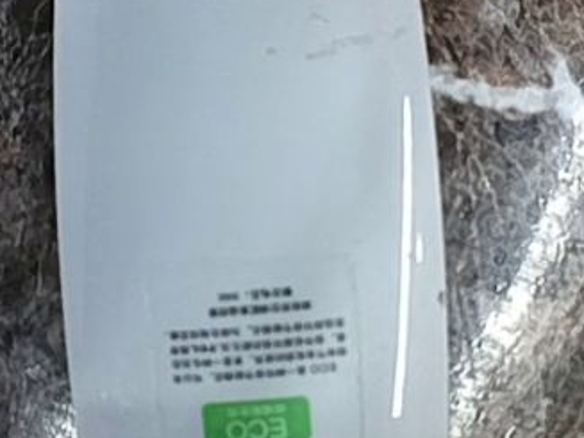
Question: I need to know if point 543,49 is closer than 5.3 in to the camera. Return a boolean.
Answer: True

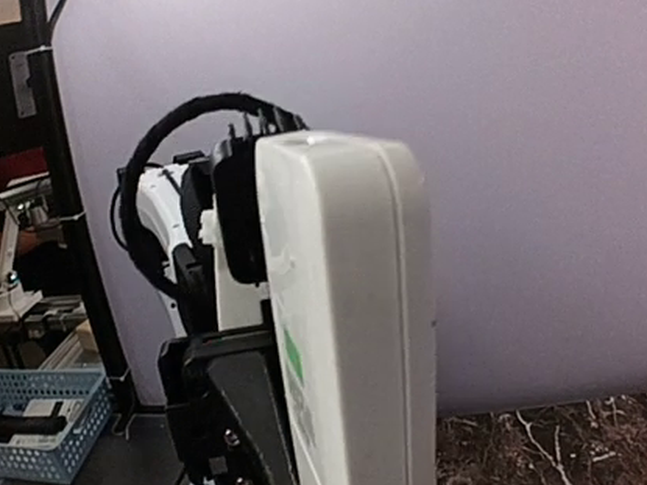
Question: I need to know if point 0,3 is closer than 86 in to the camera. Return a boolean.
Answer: False

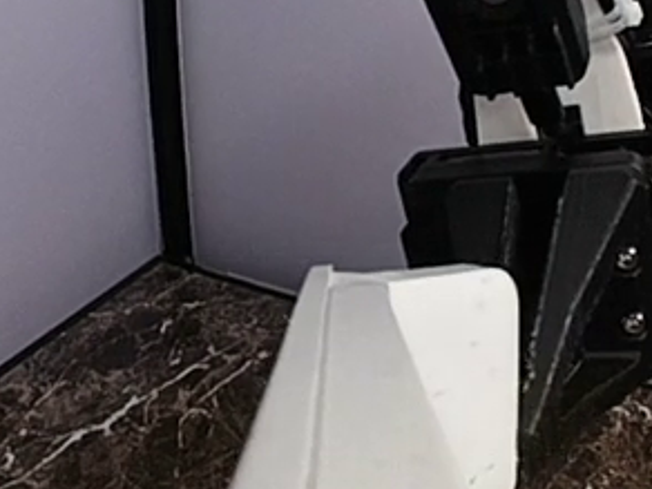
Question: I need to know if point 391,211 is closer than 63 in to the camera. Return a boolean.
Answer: True

